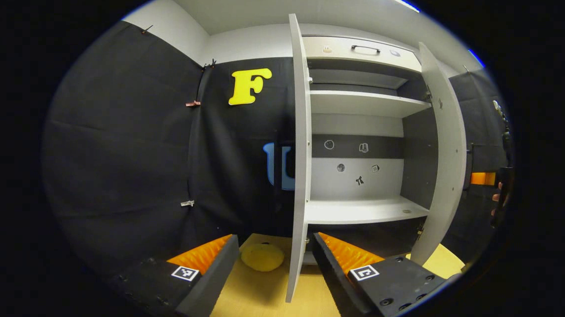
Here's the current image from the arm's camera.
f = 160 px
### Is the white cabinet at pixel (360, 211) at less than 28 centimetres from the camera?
no

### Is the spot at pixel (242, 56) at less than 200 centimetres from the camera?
yes

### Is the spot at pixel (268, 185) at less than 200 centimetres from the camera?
yes

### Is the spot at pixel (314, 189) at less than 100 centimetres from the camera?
yes

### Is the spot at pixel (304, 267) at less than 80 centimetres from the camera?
yes

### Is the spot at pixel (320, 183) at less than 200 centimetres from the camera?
yes

